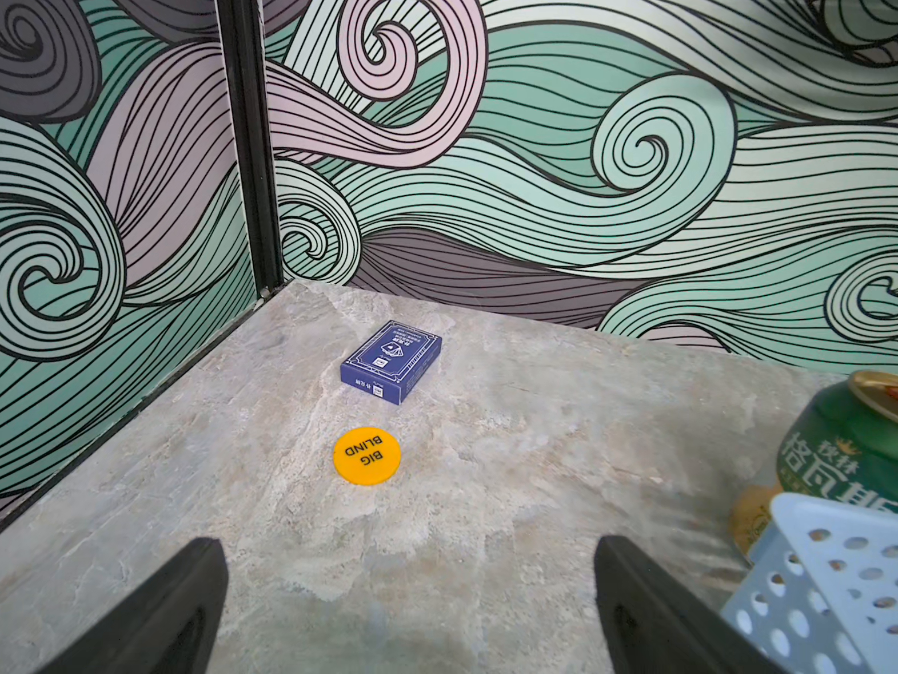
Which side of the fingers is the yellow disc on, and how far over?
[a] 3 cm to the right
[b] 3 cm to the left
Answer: b
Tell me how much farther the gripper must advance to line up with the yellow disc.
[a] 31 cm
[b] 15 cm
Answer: b
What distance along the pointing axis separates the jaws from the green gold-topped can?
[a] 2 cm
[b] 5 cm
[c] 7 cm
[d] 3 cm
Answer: c
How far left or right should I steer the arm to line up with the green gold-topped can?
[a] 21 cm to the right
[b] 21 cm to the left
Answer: a
